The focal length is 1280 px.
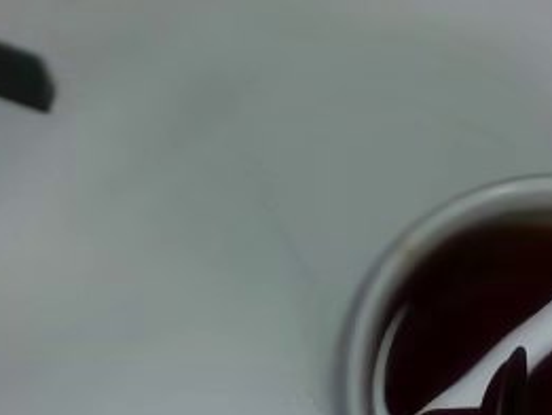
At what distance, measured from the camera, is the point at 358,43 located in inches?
13.43

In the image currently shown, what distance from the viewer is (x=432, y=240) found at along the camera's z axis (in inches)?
9.85

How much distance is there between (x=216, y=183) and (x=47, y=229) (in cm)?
4.7

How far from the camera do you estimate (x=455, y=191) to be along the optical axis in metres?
0.33

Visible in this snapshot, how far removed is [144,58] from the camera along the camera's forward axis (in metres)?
0.35

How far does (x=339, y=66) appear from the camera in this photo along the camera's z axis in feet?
1.12

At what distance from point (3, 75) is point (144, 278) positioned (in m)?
0.11

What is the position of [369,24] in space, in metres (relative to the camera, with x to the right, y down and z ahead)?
(0.025, -0.049, 0.342)

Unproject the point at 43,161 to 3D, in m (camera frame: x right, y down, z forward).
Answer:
(-0.062, -0.012, 0.345)

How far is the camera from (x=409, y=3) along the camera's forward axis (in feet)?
1.12

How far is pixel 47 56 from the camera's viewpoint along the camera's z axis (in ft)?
1.15

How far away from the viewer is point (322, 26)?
0.34 m

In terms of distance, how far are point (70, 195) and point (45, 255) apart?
1.7cm

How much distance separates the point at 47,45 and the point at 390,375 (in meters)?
0.13

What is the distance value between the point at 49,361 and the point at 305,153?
8.6 cm

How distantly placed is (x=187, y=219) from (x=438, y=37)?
8.2 centimetres

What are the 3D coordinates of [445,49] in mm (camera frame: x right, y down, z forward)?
(45, -41, 338)

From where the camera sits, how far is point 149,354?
332 millimetres
